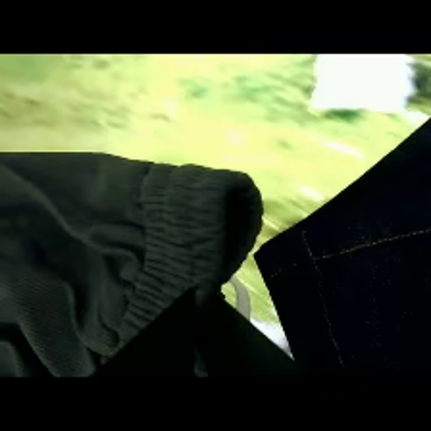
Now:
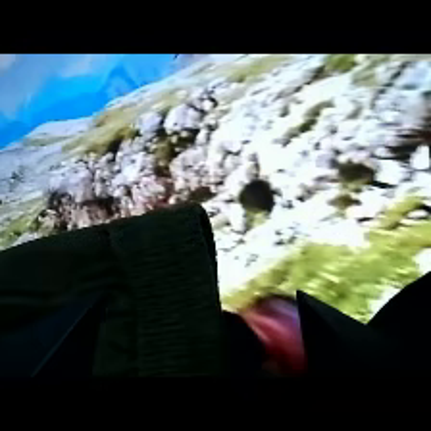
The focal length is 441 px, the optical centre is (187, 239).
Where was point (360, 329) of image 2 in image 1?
on the gripper
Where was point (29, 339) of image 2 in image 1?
on the gripper
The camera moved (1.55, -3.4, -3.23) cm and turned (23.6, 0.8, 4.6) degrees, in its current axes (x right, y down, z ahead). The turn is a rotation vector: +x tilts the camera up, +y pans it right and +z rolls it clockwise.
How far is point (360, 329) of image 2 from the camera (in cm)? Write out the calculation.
Match in image 1: it moves with the camera, so can't triangulate
Depth by eye ≈ 12.9 cm
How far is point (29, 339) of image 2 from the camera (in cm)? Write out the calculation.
Match in image 1: it moves with the camera, so can't triangulate
Depth by eye ≈ 11.9 cm
